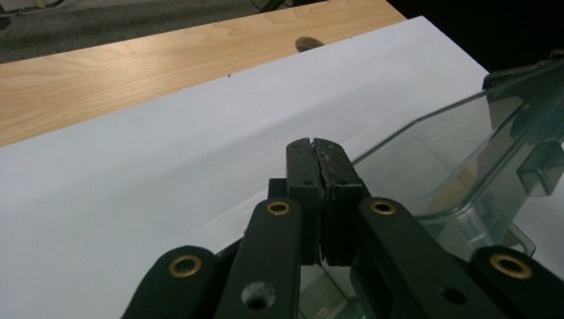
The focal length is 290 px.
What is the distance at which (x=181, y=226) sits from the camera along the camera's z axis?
0.678 feet

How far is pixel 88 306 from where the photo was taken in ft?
0.555

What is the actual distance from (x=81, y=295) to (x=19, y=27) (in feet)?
4.538

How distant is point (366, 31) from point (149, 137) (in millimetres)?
381

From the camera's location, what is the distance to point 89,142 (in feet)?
0.718

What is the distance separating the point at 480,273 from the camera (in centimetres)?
5.5

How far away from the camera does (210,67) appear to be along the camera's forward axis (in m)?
0.324

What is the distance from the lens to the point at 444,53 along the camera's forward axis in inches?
17.56

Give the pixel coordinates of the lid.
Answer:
(431,153)

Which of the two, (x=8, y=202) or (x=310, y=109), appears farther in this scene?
(x=310, y=109)

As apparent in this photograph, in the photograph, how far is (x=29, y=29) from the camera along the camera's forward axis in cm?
108.7

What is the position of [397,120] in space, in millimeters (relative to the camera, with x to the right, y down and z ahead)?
(133, -46, 334)

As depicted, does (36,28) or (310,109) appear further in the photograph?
(36,28)

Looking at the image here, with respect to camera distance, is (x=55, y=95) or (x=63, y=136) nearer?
(x=63, y=136)

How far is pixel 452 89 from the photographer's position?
15.75 inches

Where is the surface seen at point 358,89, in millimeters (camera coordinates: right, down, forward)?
(90, -83, 342)

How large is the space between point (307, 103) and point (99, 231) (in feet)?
0.713

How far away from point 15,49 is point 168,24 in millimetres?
564
